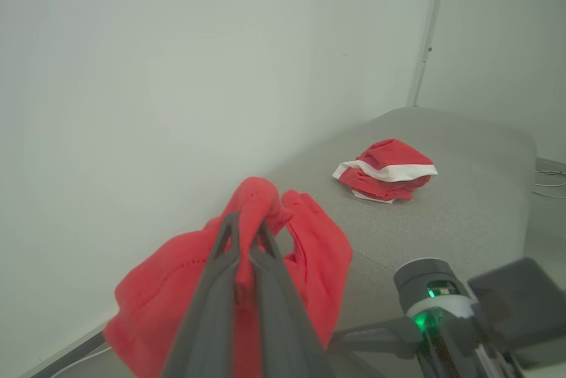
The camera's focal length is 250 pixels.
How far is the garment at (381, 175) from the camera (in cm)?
46.5
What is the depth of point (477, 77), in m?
1.251
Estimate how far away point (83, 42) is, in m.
0.413
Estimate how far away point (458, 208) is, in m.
0.481
